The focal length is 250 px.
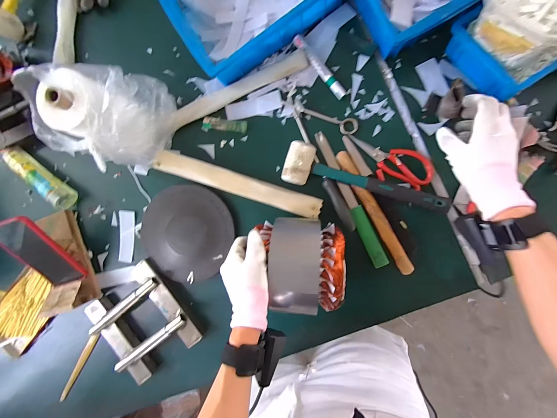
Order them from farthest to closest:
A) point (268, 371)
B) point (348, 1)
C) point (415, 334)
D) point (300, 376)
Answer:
point (415, 334)
point (300, 376)
point (348, 1)
point (268, 371)

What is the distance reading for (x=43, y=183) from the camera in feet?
1.69

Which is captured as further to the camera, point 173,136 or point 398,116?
point 173,136

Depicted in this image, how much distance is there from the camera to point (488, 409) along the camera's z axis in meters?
1.14

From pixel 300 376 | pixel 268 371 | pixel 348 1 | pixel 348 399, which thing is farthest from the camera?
pixel 300 376

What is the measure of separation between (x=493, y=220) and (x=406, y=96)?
263 mm

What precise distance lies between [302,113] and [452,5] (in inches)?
10.11

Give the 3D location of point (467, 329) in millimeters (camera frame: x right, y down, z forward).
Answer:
(875, 560, 1154)

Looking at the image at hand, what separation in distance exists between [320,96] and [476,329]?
129.7 cm

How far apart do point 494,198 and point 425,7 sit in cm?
30.4

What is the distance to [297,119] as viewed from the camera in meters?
0.47

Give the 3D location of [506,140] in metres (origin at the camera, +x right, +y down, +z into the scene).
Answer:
(0.280, -0.084, 0.305)

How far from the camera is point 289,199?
1.506ft

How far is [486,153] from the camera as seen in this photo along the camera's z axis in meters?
0.31

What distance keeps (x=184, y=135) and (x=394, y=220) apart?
17.32 inches

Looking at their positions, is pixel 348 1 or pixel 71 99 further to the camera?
pixel 348 1

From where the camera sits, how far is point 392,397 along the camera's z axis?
398 mm

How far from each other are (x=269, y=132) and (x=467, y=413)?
1.63m

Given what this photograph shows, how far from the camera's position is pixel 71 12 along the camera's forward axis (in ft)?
1.69

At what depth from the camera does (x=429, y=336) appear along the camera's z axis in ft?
3.66

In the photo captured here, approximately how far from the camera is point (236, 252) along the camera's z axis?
36.4cm

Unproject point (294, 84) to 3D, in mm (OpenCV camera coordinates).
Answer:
(31, -238, 477)
